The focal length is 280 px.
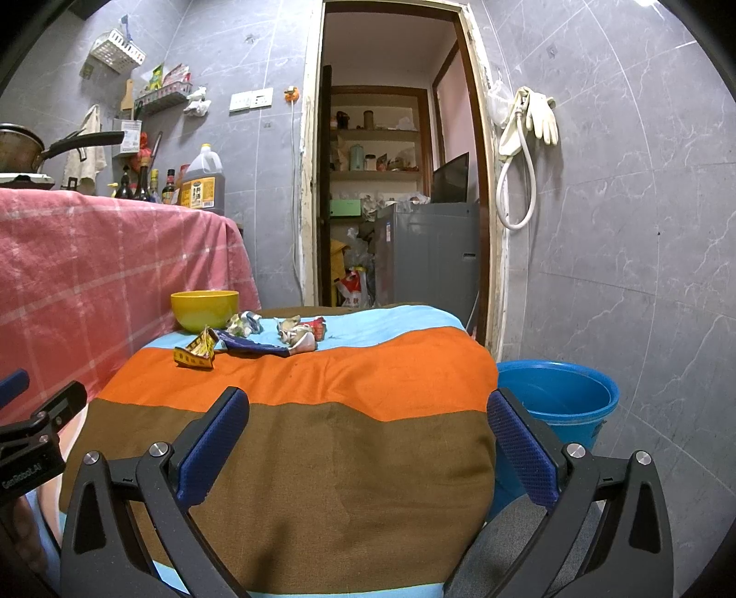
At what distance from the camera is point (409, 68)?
1.734 meters

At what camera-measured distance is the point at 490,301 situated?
3.409ft

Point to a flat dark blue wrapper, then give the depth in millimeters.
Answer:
(253, 345), 336 millimeters

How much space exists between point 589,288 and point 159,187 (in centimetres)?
153.7

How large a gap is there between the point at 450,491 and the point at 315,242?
0.921 meters

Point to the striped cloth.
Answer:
(322,368)

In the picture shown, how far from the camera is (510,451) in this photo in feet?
0.267

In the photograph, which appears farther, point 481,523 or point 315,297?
point 315,297

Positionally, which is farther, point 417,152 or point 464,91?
point 417,152

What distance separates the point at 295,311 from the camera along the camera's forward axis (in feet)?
1.826

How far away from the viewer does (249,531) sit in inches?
4.27

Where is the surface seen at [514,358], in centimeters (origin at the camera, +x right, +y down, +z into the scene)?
(62.4, 21.5, 104.3)

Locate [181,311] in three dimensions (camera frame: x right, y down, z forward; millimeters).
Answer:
(-314, 8, 414)

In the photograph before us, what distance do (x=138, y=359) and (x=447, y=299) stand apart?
1.306m

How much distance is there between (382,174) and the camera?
2.094 metres

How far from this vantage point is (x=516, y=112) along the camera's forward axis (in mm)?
707

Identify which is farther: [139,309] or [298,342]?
[139,309]

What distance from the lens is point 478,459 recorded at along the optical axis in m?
0.202

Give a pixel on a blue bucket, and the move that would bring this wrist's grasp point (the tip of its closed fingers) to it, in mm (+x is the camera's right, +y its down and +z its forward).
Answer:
[559, 396], offset (402, 149, 333)

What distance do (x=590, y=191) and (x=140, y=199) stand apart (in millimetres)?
1386
